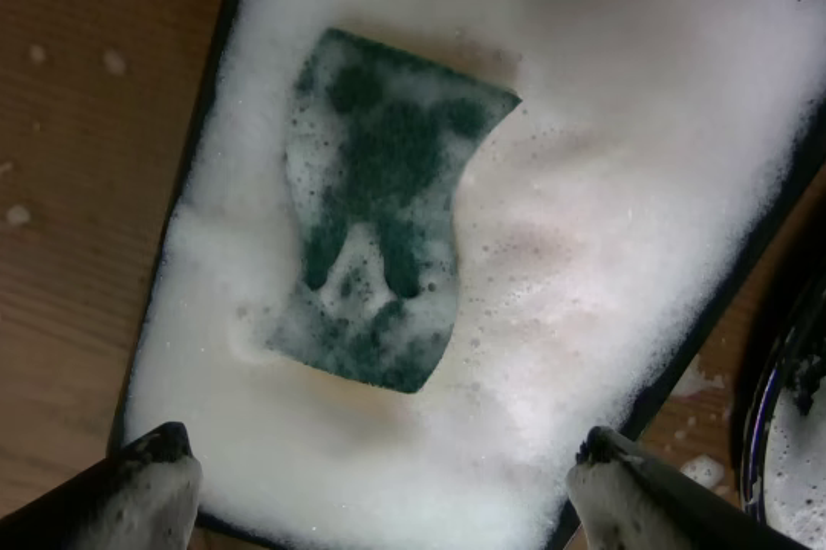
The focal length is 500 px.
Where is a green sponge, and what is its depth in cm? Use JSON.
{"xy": [383, 214], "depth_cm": 18.6}
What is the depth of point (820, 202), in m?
0.20
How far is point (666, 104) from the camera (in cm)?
16.5
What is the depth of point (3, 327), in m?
0.23
